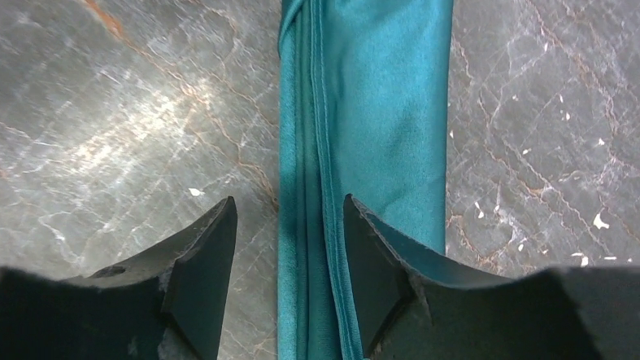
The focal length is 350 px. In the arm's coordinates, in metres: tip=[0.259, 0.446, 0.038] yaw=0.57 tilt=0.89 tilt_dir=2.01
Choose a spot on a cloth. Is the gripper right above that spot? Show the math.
Cloth: at (365, 33)
Going straight down, the gripper lands at: (282, 199)
Error right in the image ≈ 0.040 m
Error up in the image ≈ 0.081 m
Image right, in the arm's axes = (cos(yaw), sin(yaw)) = (cos(0.57), sin(0.57)) = (0.842, 0.540)
Image up, in the arm's axes = (-sin(yaw), cos(yaw)) = (-0.540, 0.842)
Move = error right × image right + error up × image up = 0.040 × (0.842, 0.540) + 0.081 × (-0.540, 0.842) = (-0.010, 0.090) m
New position = tip + move = (0.259, 0.446) + (-0.010, 0.090) = (0.249, 0.536) m
Distance to move = √((-0.010)² + 0.090²) = 0.091 m
Lined up (within 0.02 m)? 0.091 ≥ 0.02, so no
